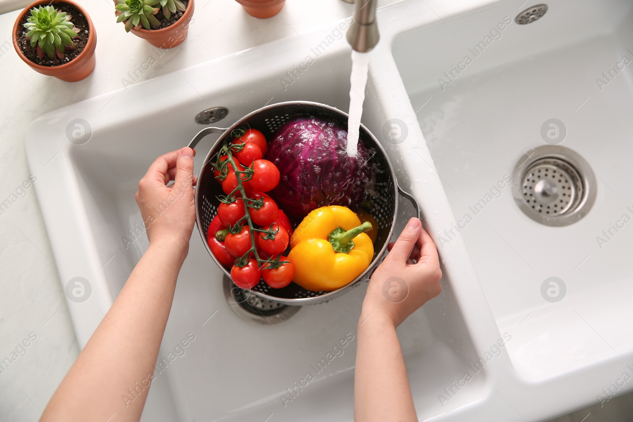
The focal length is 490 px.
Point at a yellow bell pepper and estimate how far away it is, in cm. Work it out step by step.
Position in the image: (330, 248)
Edge pixels: (300, 285), (356, 216)
Span in pixels = sqrt((356 - 300)**2 + (285 - 216)**2) = 89 px
Physical span ~ 9.5 cm
Distance from the camera = focal length * physical span / span in pixels = 490 * 9.5 / 89 = 52.3 cm
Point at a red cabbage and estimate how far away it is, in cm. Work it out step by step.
Position in the image: (318, 167)
Edge pixels: (271, 141), (364, 194)
Span in pixels = sqrt((364 - 271)**2 + (194 - 141)**2) = 107 px
Physical span ~ 12.1 cm
Distance from the camera = focal length * physical span / span in pixels = 490 * 12.1 / 107 = 55.4 cm
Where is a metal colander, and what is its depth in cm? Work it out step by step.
Position in the image: (268, 127)
Edge pixels: (190, 143), (418, 217)
Span in pixels = sqrt((418 - 190)**2 + (217 - 143)**2) = 240 px
Physical span ~ 27.2 cm
Distance from the camera = focal length * physical span / span in pixels = 490 * 27.2 / 240 = 55.5 cm
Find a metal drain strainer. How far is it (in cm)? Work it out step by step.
Position in the image: (554, 185)
Edge pixels: (516, 165), (590, 206)
Span in pixels = sqrt((590 - 516)**2 + (206 - 165)**2) = 85 px
Physical span ~ 11.7 cm
Distance from the camera = focal length * physical span / span in pixels = 490 * 11.7 / 85 = 67.4 cm
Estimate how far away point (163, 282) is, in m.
0.508
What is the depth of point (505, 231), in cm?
66.1
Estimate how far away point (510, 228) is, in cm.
66.3
